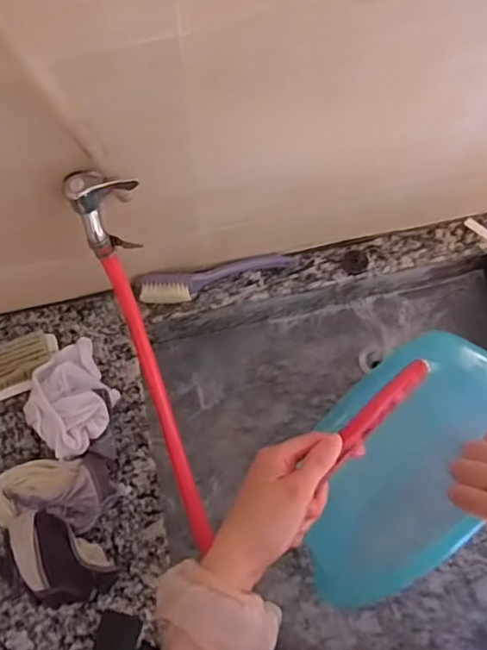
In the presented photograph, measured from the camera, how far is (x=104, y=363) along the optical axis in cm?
75.8

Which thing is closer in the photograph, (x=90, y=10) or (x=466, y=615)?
(x=90, y=10)

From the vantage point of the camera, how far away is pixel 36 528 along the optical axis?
608 mm

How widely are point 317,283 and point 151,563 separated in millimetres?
409

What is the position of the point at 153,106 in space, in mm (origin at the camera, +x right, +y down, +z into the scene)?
(-79, -192, 488)

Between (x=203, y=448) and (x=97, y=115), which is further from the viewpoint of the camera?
(x=203, y=448)

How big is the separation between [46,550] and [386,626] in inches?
18.09

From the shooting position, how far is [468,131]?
0.674 metres

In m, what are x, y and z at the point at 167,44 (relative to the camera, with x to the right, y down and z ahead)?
(-0.060, -0.223, 0.438)

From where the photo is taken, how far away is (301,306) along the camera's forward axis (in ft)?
3.103

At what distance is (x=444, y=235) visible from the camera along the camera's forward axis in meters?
0.843

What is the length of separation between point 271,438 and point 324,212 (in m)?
0.346

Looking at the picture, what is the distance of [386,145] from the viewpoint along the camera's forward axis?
2.283 ft

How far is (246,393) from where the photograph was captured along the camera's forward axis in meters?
0.911

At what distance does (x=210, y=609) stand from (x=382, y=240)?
581 millimetres

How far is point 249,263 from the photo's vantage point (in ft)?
2.633

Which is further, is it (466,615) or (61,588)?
(466,615)

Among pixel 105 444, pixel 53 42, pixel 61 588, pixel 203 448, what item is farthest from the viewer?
pixel 203 448

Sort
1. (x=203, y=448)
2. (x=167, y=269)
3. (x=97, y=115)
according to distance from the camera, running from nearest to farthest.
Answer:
1. (x=97, y=115)
2. (x=167, y=269)
3. (x=203, y=448)

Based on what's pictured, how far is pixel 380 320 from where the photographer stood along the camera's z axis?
94.9 centimetres

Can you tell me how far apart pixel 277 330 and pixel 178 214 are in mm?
343

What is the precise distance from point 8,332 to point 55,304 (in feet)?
0.244

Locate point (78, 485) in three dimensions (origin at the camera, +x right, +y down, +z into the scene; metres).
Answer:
(-0.186, 0.180, 0.657)
